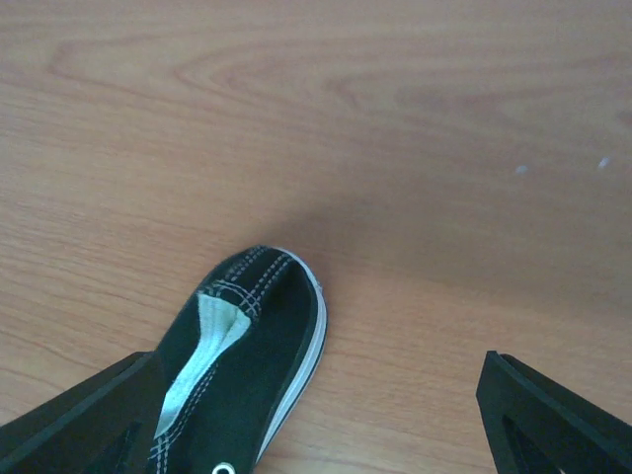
How much left-right adjustment before the fingers are lined up with the black canvas sneaker at (240, 351)? Use a full sentence.
The lateral offset of the black canvas sneaker at (240, 351) from the gripper fingertips is 0.031m to the left.
How far should I advance the hand so its fingertips are level with the black canvas sneaker at (240, 351)? Use a full sentence.
The fingertips would come level with the black canvas sneaker at (240, 351) after a forward move of 0.044m.
